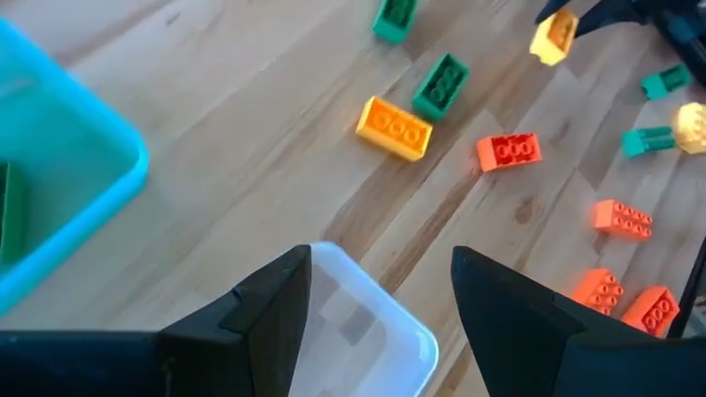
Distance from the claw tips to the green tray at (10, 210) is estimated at 26 cm.
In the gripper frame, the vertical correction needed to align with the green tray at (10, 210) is 3 cm down.
